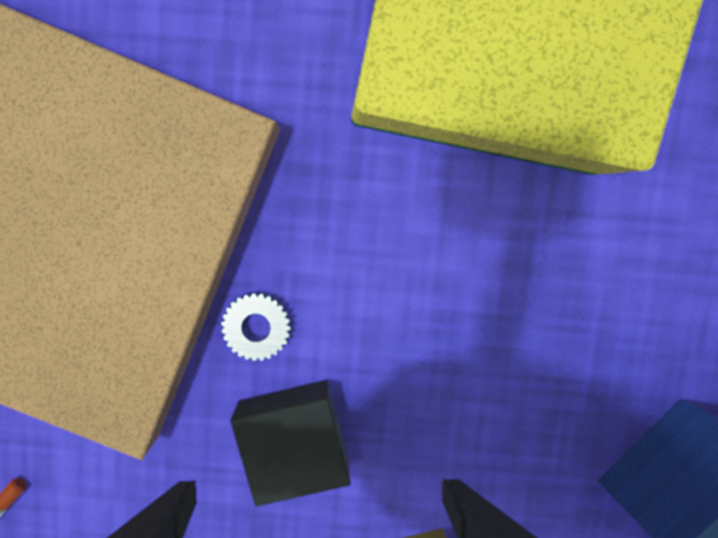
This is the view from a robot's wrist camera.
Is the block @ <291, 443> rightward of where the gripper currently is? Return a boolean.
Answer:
False
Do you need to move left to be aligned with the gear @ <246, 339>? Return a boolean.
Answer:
True
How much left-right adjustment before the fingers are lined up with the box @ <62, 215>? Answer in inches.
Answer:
3.7 in to the left
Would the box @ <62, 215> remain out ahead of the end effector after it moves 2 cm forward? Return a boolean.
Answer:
True
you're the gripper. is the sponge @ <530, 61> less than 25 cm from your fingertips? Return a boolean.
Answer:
True
